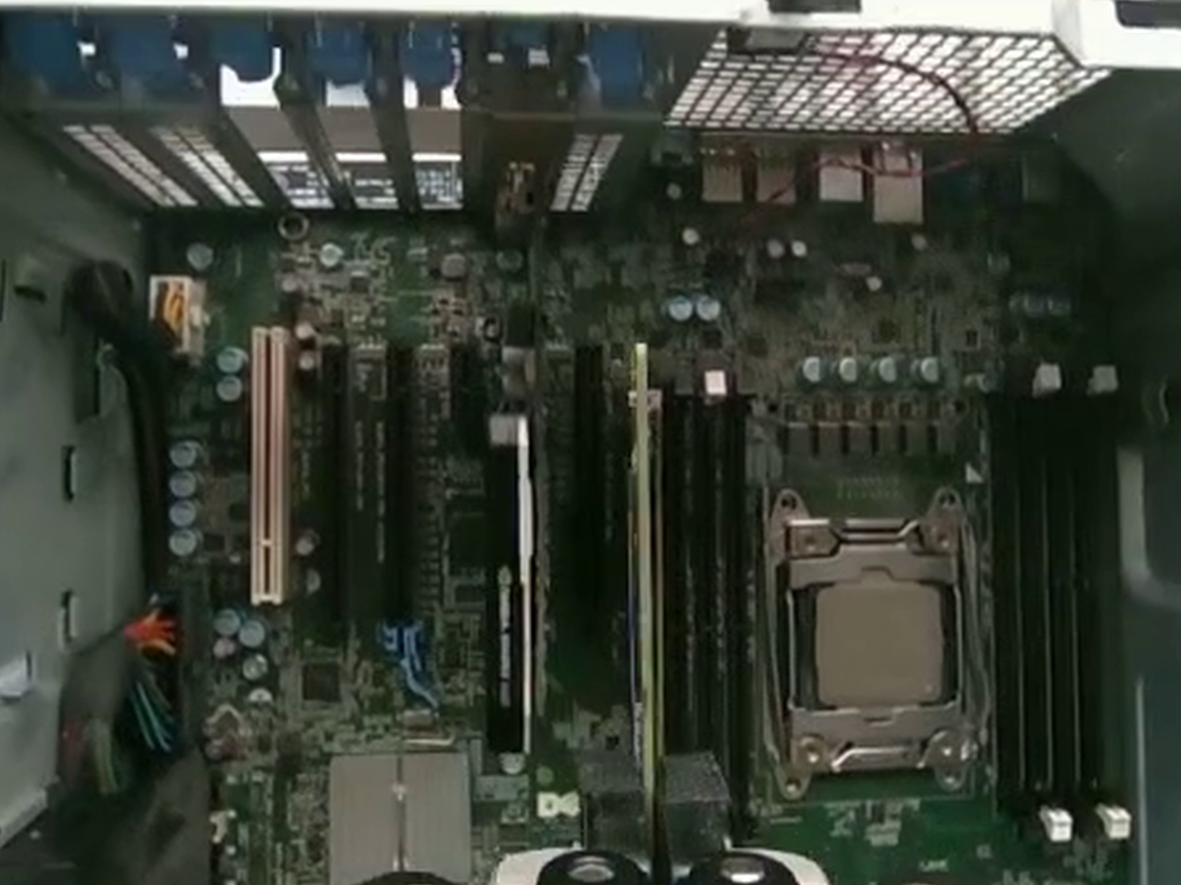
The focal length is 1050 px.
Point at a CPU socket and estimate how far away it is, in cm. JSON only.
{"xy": [867, 590], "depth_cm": 34.9}
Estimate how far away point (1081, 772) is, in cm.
35.6
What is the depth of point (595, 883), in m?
0.116
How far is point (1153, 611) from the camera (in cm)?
35.0
